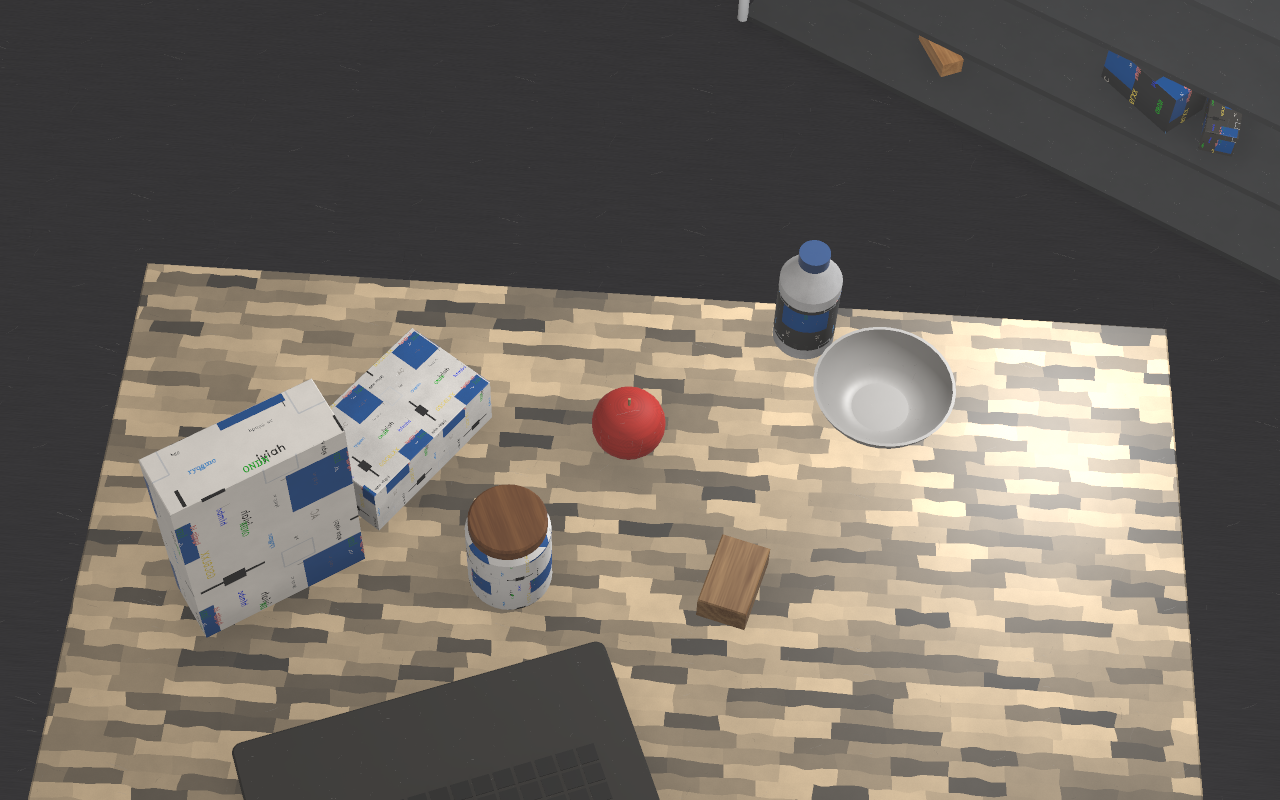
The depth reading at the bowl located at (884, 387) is 2.21 m.
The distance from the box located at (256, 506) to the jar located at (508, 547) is 0.22 m.
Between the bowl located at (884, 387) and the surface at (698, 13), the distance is 1.21 m.
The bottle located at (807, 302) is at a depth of 2.15 m.
